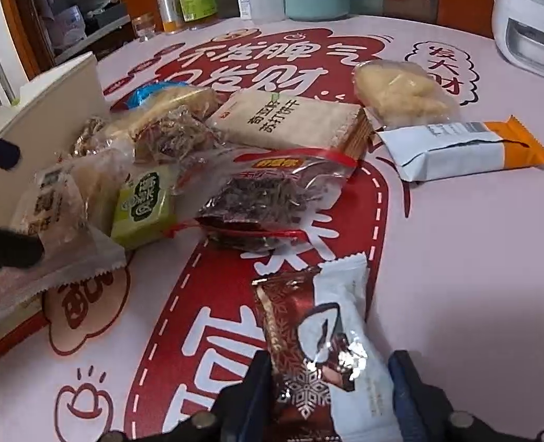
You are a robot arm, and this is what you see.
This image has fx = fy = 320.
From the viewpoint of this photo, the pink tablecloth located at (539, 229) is 5.6 inches away.
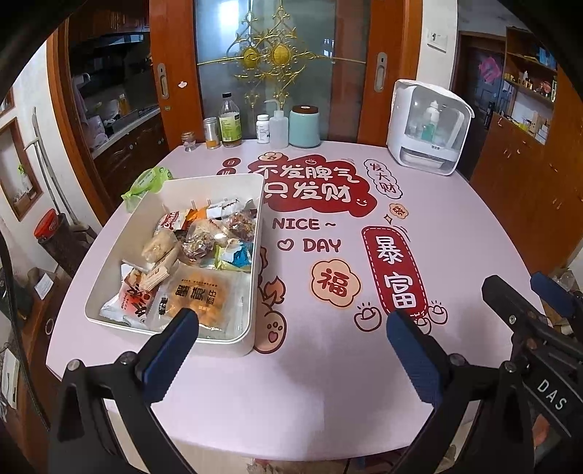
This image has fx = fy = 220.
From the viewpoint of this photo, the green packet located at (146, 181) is 18.6 inches away.
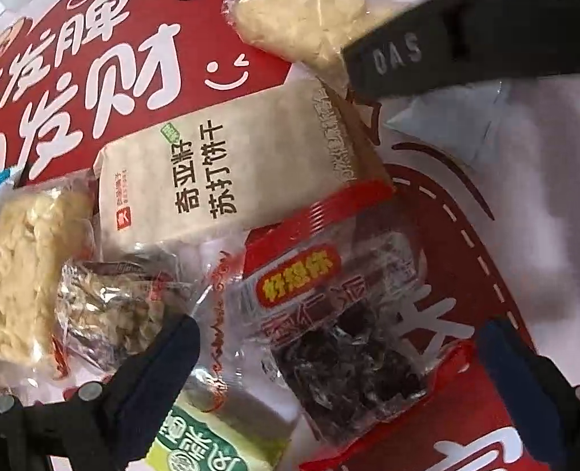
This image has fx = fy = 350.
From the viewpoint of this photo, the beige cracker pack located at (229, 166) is 5.5 inches away.
